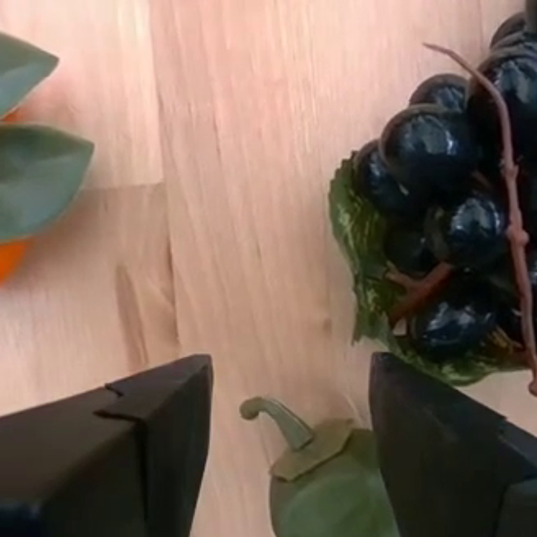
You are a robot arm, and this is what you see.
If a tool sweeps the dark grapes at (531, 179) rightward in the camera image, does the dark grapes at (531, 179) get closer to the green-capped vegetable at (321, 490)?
no
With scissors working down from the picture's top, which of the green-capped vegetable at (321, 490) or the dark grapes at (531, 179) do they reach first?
the dark grapes
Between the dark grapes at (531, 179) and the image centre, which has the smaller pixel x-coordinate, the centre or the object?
the centre
